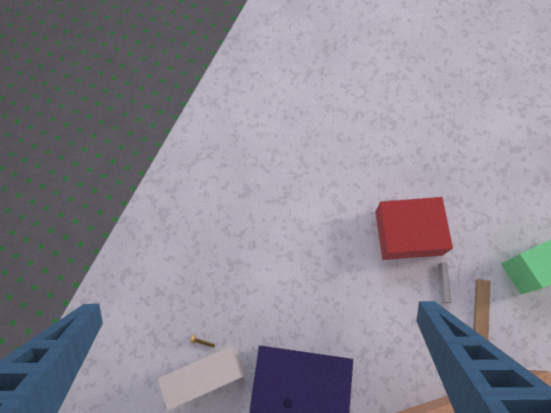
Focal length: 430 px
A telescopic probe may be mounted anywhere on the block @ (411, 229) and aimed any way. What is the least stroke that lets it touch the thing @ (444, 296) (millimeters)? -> 8
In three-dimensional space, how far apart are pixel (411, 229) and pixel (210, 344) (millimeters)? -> 207
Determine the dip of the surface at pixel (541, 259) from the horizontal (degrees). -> 0
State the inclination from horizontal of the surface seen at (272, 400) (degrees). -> 0
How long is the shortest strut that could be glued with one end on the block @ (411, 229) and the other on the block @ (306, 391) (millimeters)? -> 95
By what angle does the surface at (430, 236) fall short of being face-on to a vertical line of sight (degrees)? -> 0
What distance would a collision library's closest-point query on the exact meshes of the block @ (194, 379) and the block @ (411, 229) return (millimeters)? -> 156
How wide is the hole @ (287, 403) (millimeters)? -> 7
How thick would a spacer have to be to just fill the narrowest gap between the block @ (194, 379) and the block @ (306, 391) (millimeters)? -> 10
